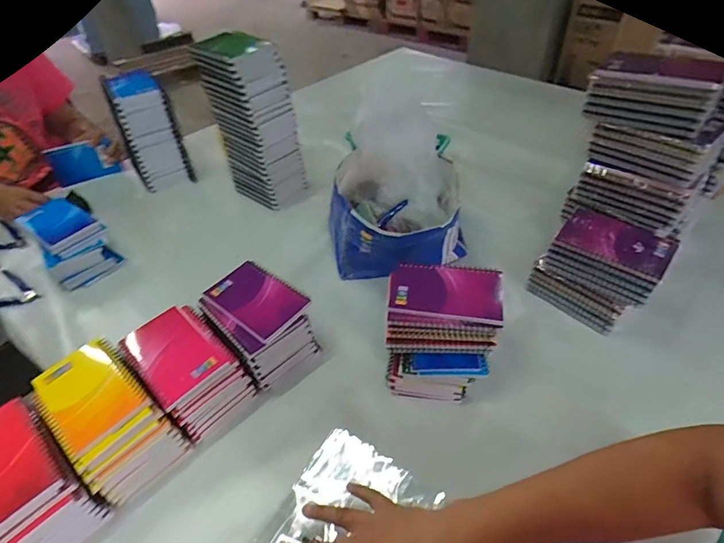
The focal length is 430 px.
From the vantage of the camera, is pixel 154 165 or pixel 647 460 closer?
pixel 647 460

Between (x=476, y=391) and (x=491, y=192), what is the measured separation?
1.340 ft

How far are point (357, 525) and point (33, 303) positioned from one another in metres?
0.674

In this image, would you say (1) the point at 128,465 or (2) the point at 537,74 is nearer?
(1) the point at 128,465

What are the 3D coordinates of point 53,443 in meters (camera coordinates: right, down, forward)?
(-0.320, 0.178, 0.447)

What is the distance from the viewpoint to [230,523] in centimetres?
46.0

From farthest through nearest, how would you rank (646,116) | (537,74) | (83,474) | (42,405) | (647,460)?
(537,74)
(646,116)
(42,405)
(83,474)
(647,460)

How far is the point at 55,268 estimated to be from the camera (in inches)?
27.86

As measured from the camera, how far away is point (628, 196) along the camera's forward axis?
1.903 feet

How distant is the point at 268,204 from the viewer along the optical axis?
2.848 ft

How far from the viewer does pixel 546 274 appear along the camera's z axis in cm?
62.5

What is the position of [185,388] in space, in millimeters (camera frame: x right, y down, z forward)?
(-197, 131, 482)

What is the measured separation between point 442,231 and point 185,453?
431 millimetres

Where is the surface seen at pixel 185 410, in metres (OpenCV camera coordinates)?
(-0.198, 0.156, 0.485)

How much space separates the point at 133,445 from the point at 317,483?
199mm

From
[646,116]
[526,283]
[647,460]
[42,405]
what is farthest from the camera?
[526,283]

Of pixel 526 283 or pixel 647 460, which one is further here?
pixel 526 283

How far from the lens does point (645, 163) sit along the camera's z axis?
55.9cm

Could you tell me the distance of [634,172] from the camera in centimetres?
56.8

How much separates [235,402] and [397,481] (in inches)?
8.63

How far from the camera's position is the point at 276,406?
54.9 cm

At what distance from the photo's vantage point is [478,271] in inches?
20.84
